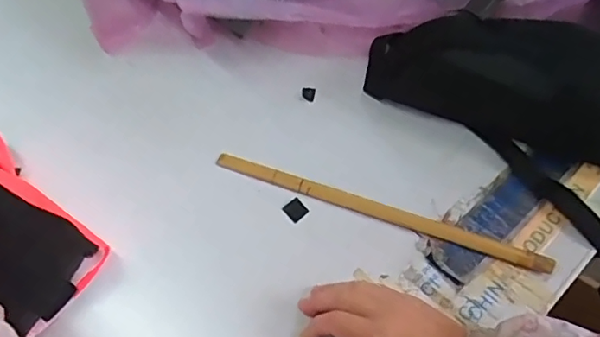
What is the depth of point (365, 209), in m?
0.54
